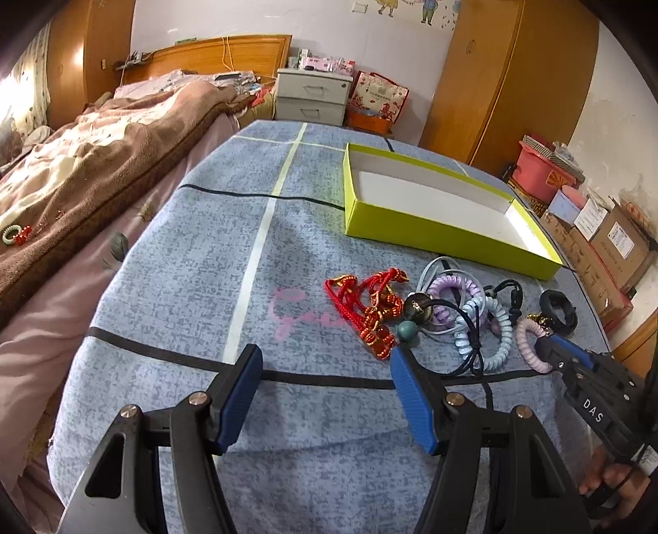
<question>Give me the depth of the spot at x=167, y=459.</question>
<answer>approximately 8.4 cm</answer>
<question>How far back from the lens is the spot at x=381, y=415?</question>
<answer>approximately 11.5 cm</answer>
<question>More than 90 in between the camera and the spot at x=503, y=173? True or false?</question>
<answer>false</answer>
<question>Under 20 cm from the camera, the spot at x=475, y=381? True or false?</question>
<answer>true</answer>
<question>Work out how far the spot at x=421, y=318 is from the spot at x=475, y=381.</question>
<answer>approximately 5.6 cm</answer>
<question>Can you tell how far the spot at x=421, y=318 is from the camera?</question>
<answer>approximately 14.9 cm</answer>
